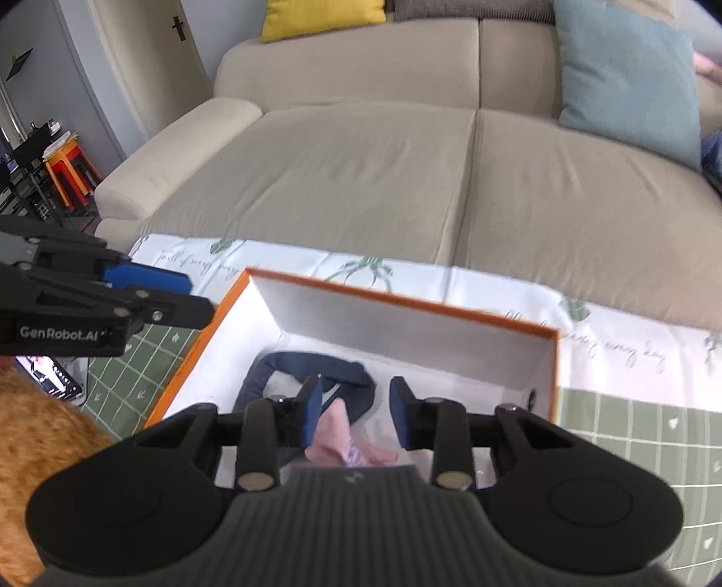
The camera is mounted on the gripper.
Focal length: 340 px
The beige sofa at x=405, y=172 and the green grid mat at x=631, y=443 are 54.5 cm apart.
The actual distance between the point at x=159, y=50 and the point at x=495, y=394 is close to 295.8 cm.
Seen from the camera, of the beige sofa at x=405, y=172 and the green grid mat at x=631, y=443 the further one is the beige sofa.
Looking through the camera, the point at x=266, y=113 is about 100.1 cm away.
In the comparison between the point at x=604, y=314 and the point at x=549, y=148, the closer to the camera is the point at x=604, y=314.
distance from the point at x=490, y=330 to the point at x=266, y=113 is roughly 109.1 cm
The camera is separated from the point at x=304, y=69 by 88.3 cm.
